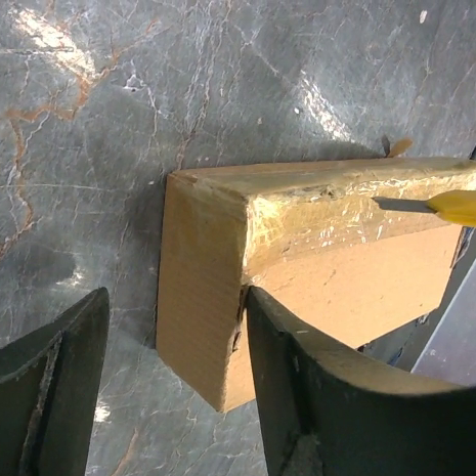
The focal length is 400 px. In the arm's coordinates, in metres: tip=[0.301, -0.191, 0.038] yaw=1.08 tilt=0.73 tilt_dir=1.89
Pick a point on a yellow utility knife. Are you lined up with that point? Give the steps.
Yellow utility knife: pixel (469, 209)
Going straight down, the gripper lands at: (136, 266)
Error right in the picture ≈ 0.067 m
Error up in the picture ≈ 0.037 m
Picture right, in the arm's axes = (cos(yaw), sin(yaw)) = (cos(1.08), sin(1.08)) = (0.471, 0.882)
Picture up, in the arm's axes = (-sin(yaw), cos(yaw)) = (-0.882, 0.471)
Move = error right · picture right + error up · picture up = 0.067 · (0.471, 0.882) + 0.037 · (-0.882, 0.471) = (-0.001, 0.077) m
Goal = tip + move = (0.301, -0.191) + (-0.001, 0.077) = (0.300, -0.114) m
Length of the move = √((-0.001)² + 0.077²) = 0.077 m
Lined up (within 0.02 m)? 0.077 ≥ 0.02, so no
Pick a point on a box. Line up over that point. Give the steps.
Box: pixel (299, 230)
Going straight down, the gripper lands at: (136, 266)
Error right in the picture ≈ 0.042 m
Error up in the picture ≈ 0.023 m
Picture right, in the arm's axes = (cos(yaw), sin(yaw)) = (cos(1.08), sin(1.08)) = (0.471, 0.882)
Picture up, in the arm's axes = (-sin(yaw), cos(yaw)) = (-0.882, 0.471)
Move = error right · picture right + error up · picture up = 0.042 · (0.471, 0.882) + 0.023 · (-0.882, 0.471) = (-0.001, 0.048) m
Goal = tip + move = (0.301, -0.191) + (-0.001, 0.048) = (0.300, -0.143) m
Length of the move = √((-0.001)² + 0.048²) = 0.048 m
Already lined up (within 0.02 m)? 0.048 ≥ 0.02, so no
